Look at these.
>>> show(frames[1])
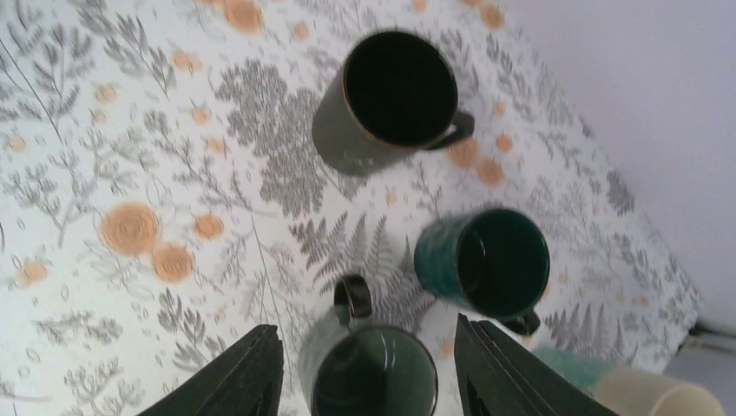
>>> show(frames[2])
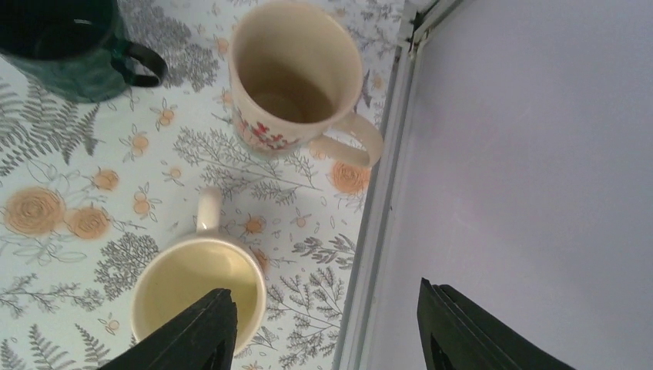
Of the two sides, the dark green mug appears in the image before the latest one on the right.
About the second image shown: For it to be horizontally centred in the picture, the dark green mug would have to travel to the right.
